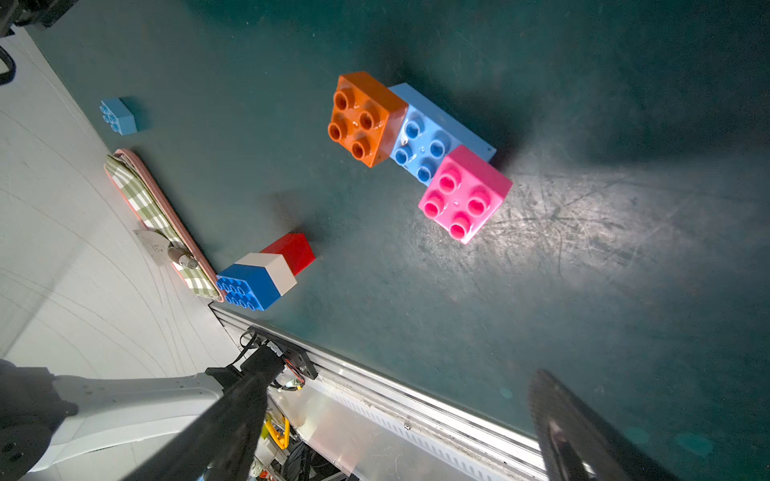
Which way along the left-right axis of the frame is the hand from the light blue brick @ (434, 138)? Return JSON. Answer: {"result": "left"}
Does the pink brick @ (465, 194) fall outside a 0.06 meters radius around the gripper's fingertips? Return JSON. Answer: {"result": true}
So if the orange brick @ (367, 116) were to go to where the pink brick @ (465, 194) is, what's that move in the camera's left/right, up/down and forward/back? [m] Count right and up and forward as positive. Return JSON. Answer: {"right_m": 0.046, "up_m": -0.037, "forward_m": -0.008}
